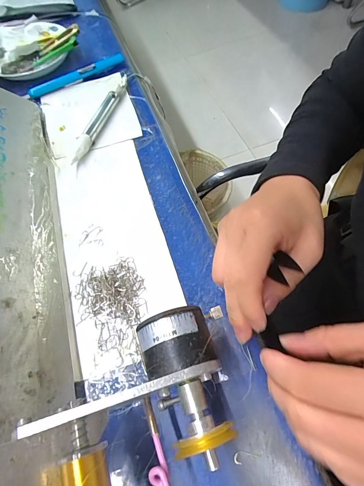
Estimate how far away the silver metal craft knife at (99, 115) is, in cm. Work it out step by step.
Edges: (127, 79), (71, 163)
Actual span across the line of sight ≈ 12.4 cm
Apparent span = √((127 - 71)² + (163 - 79)²) = 101 px
Focal length ≈ 290 px
Distance from the camera = focal length · actual span / apparent span = 290 · 12.4 / 101 = 35.6 cm
